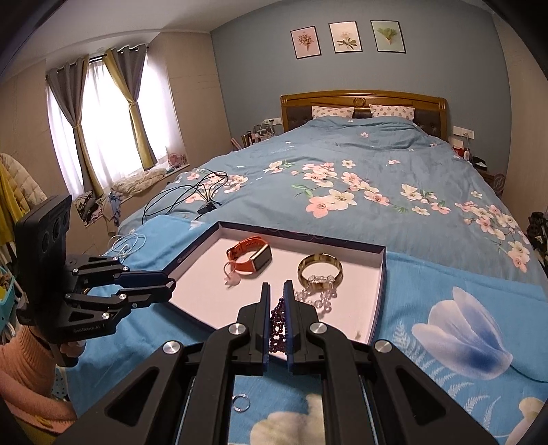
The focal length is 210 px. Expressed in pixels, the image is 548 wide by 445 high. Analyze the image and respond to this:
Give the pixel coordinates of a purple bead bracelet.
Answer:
(277, 325)

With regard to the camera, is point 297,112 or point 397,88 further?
point 297,112

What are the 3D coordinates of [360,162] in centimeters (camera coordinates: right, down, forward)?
(38.5, -33.8, 85.0)

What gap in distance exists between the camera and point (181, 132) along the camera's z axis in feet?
6.924

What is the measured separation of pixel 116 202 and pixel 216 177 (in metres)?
1.413

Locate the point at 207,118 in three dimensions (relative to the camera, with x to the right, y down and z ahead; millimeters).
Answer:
(-894, -1561, 2362)

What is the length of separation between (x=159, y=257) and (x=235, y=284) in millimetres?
191

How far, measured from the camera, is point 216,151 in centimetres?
265.0

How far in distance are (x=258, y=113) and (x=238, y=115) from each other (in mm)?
351

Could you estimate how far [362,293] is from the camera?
243 millimetres

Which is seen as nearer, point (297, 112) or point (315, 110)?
point (315, 110)

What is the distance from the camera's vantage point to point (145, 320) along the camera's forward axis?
0.250m

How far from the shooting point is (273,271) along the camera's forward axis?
0.303 m

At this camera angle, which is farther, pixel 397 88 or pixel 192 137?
pixel 192 137

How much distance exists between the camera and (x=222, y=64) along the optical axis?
6.903 ft

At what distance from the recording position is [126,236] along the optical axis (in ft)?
1.568

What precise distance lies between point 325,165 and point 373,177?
0.657ft

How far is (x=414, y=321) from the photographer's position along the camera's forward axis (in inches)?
7.46
